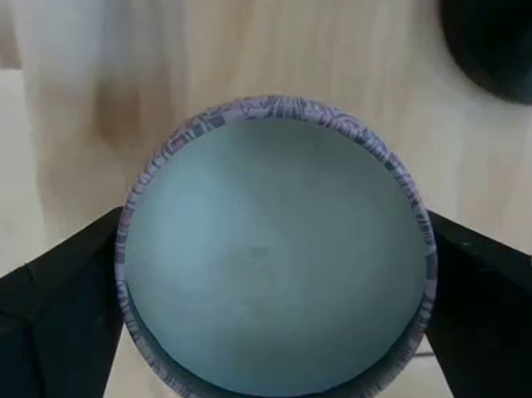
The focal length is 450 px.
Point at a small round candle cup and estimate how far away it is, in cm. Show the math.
Pixel: (274, 251)
Edge pixels: (116, 249), (436, 249)
Apparent size = 436 - 116 = 320 px
Real size ~ 6.1 cm
Distance from the camera = focal length * real size / apparent size = 450 * 6.1 / 320 = 8.6 cm
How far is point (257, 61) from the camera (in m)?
0.133
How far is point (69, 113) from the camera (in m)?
0.176
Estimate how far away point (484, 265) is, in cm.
7.4
